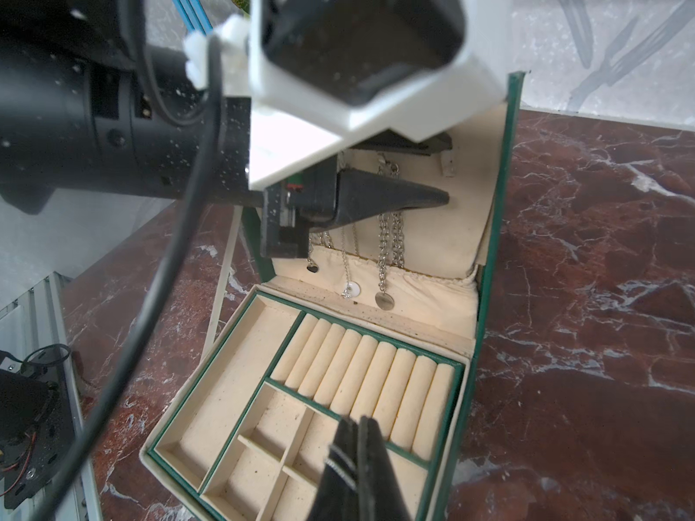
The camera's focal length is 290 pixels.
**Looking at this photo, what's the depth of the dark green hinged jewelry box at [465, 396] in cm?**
19.9

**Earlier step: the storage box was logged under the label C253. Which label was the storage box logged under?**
C253

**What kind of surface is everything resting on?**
A reddish-brown marble surface with pale veins

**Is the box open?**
Yes, its lid is raised

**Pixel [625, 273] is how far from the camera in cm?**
26.8

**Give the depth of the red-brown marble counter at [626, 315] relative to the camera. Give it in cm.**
24.8

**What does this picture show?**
A robot gripper reaches toward silver necklaces hanging inside the lid of an open green jewelry box with a cream lining.

